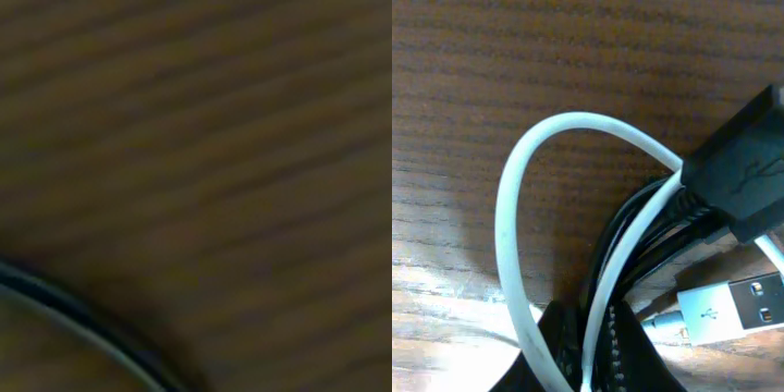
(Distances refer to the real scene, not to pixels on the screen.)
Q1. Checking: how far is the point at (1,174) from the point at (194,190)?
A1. 22 mm.

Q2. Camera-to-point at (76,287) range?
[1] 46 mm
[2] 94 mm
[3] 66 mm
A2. [2]

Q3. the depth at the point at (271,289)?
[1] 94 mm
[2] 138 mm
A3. [1]

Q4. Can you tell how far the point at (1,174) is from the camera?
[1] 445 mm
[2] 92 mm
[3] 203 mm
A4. [2]

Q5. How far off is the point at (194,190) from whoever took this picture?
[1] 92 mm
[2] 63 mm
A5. [1]

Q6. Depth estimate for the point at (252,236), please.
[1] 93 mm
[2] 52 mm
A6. [1]

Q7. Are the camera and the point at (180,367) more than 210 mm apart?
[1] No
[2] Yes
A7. [1]

